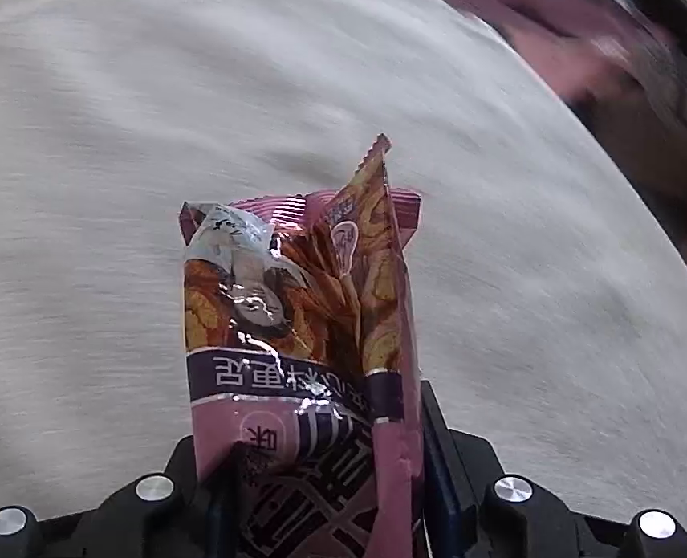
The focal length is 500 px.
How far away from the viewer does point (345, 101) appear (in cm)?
28.1

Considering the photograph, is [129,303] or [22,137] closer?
[129,303]

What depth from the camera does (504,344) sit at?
224 mm

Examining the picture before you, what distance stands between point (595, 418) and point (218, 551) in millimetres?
207

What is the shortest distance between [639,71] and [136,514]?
0.485m

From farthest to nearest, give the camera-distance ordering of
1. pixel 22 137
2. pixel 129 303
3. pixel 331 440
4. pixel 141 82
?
1. pixel 141 82
2. pixel 22 137
3. pixel 129 303
4. pixel 331 440

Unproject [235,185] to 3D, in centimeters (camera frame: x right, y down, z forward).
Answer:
(-5.2, -4.5, 23.2)

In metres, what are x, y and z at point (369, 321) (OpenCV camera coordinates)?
(0.005, 0.008, 0.095)

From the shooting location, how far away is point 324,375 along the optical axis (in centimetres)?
9.6

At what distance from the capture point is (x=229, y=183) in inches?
9.12

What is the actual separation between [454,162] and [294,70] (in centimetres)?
11.4

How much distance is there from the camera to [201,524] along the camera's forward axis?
0.074 m

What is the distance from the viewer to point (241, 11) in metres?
0.306

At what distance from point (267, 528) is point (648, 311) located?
0.872ft

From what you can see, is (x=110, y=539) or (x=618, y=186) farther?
(x=618, y=186)

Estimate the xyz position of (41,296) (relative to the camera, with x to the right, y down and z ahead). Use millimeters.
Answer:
(-128, 8, 181)

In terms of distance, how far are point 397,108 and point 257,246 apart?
0.690 feet

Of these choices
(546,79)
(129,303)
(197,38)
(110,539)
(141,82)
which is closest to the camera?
(110,539)

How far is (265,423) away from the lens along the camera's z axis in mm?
87

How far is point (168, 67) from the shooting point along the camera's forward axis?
263mm

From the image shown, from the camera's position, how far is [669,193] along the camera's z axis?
53.0 centimetres

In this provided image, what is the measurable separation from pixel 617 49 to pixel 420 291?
0.342 meters

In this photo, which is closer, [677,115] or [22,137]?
[22,137]
